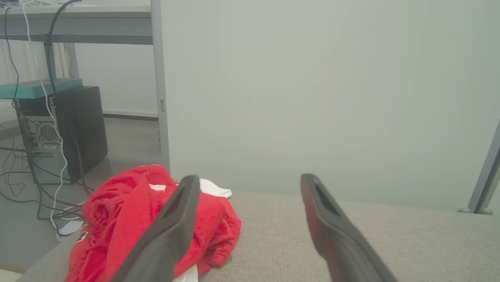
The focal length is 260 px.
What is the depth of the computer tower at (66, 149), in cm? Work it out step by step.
Actual size ≈ 42.7 cm
Edge pixels: (56, 94), (73, 182)
Size in the image = √((73 − 56)² + (182 − 94)²) = 90 px
Depth = focal length × actual size ÷ size in the image = 260 × 42.7 ÷ 90 = 123.4 cm
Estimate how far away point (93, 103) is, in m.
1.460
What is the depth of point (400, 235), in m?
0.383
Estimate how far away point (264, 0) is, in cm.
62.9
